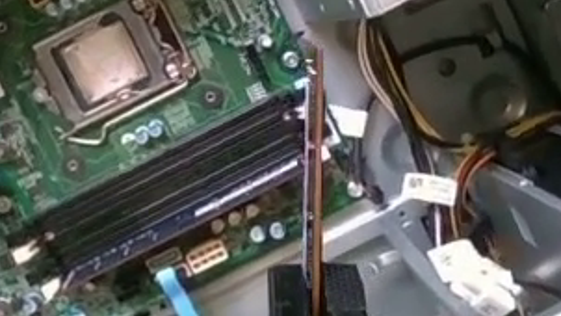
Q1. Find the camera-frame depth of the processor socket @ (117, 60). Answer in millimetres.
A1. 353 mm.

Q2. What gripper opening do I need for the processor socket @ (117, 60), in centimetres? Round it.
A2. 7 cm.

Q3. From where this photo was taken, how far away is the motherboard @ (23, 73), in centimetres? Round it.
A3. 36 cm.

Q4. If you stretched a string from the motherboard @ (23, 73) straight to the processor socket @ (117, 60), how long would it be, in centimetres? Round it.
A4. 5 cm.

